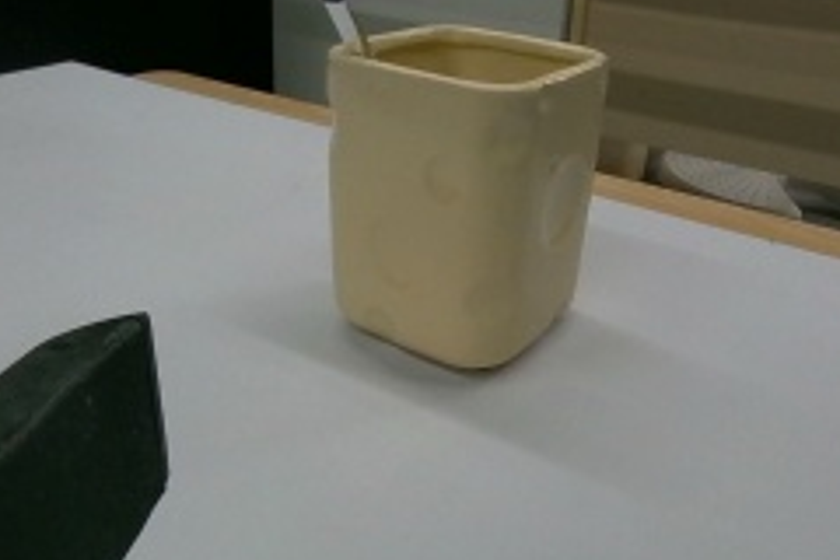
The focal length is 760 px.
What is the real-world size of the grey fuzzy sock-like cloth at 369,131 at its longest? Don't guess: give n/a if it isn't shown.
n/a
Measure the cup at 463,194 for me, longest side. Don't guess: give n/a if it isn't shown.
13.5 centimetres, roughly.
